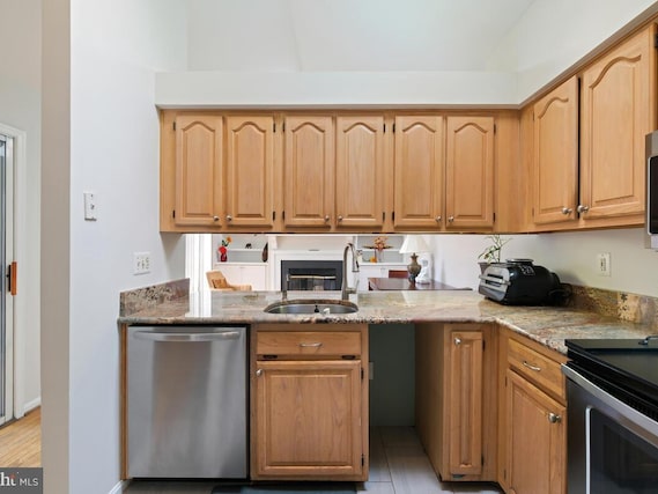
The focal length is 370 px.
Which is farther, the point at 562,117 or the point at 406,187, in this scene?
the point at 406,187

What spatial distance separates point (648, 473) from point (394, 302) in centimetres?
151

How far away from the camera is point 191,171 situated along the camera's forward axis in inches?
90.7

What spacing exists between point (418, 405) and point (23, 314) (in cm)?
294

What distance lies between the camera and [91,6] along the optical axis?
5.44 feet

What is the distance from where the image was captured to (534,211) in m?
2.13

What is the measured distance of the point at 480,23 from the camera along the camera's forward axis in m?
2.56

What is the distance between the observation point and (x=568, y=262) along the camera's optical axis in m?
2.15

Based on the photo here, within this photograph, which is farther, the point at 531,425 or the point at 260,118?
the point at 260,118

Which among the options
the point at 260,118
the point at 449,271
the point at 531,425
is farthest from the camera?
the point at 449,271

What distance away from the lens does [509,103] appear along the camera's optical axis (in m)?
2.23

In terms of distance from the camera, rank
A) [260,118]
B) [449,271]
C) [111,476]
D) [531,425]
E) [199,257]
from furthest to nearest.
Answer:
[199,257]
[449,271]
[260,118]
[111,476]
[531,425]

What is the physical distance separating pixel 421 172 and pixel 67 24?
6.23ft

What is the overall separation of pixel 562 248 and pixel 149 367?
2413 mm

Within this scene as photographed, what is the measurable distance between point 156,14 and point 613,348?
9.31 ft

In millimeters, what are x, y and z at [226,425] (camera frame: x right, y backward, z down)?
(-512, -1832, 887)

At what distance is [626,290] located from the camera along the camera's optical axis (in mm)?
1715

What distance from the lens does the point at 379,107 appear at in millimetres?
2278

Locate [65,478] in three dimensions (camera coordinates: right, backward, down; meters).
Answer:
(-1.08, -1.52, 0.95)

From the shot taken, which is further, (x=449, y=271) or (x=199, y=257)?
(x=199, y=257)

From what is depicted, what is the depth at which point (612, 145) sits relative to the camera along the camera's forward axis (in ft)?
4.95

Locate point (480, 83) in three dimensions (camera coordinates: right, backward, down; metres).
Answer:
(0.93, -2.23, -1.00)

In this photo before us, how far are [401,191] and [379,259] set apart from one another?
454 cm
